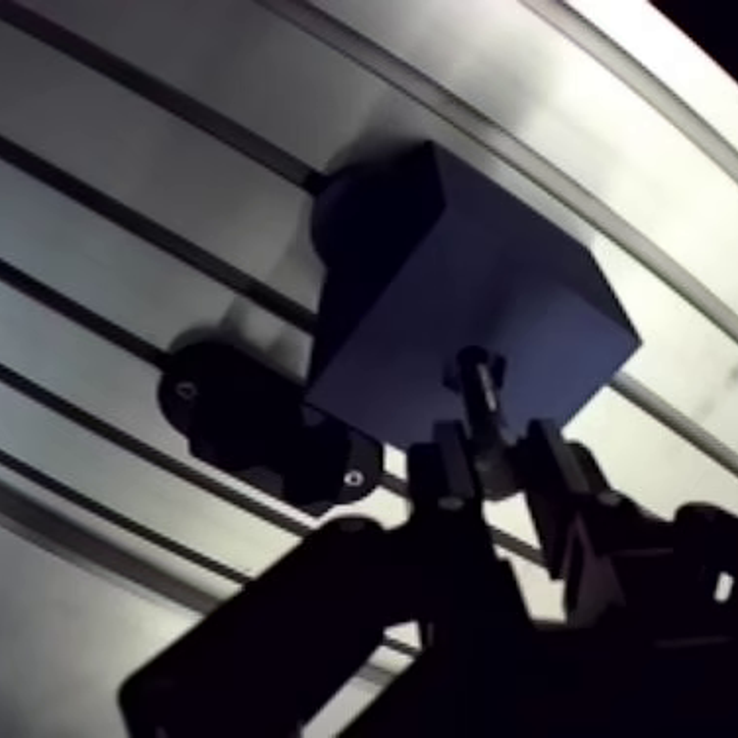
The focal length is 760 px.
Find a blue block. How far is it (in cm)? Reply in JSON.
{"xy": [456, 273], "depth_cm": 20.6}
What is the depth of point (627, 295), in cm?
28.4
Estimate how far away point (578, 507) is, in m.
0.139
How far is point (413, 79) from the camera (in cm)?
24.8
